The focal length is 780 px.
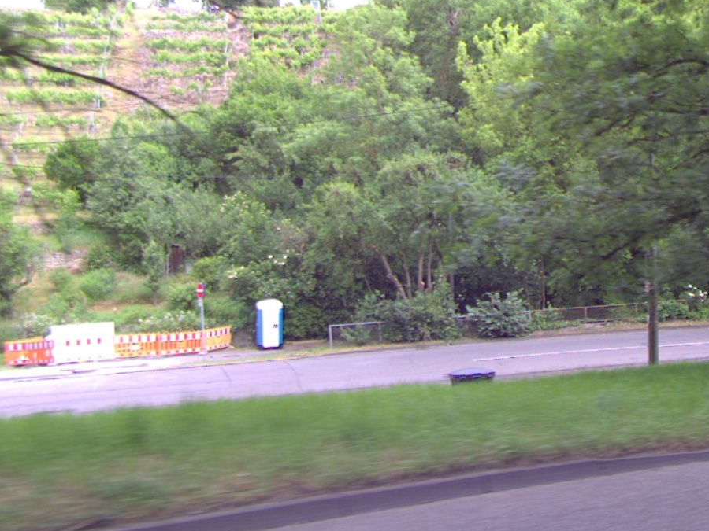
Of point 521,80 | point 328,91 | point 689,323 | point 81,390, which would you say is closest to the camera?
point 521,80

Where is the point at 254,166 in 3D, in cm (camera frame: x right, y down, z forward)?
(-682, -667, 5484)

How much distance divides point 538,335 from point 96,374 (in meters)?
16.0

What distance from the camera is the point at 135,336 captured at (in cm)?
3455

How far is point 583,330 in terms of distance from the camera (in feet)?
97.6

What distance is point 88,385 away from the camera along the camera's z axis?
2573 cm

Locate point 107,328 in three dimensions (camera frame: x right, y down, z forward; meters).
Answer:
(-11.34, 2.78, 37.08)

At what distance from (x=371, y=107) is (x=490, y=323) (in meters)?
11.8

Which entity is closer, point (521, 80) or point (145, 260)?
point (521, 80)

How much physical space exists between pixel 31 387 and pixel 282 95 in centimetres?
3853

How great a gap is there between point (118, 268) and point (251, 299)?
13.1 m

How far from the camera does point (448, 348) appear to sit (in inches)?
1091

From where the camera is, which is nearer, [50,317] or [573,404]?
[573,404]

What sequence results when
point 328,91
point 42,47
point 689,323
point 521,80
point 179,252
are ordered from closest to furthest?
point 42,47 < point 521,80 < point 689,323 < point 328,91 < point 179,252

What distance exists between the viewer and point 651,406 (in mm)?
6437

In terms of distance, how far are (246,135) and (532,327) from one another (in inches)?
1213

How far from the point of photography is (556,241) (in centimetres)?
1272

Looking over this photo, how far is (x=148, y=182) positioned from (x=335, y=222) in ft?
79.5

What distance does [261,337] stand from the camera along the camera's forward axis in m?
37.7

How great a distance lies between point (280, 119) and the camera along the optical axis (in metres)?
51.8

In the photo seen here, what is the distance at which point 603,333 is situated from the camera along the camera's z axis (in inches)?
1126

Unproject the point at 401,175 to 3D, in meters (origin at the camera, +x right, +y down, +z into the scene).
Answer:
(1.86, -3.40, 30.16)
